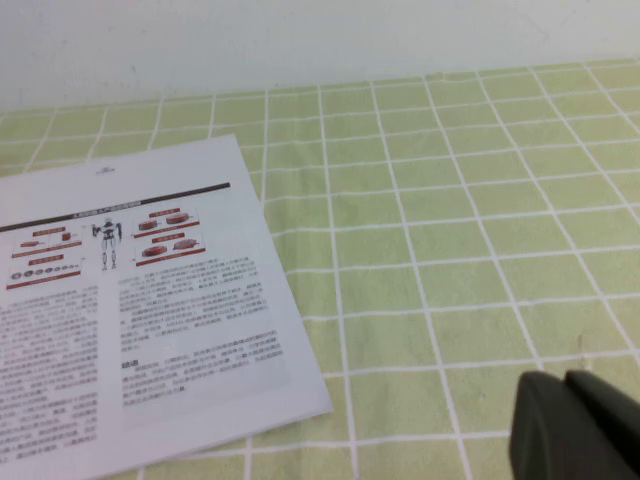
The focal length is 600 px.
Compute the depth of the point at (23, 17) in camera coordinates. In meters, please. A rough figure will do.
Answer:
0.52 m
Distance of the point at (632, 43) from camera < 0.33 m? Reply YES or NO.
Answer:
NO
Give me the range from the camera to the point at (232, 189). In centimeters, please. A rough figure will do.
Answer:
44 cm
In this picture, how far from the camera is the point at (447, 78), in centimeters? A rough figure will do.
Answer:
55 cm
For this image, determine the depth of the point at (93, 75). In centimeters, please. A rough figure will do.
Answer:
54 cm
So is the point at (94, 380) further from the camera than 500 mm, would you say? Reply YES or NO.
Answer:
NO
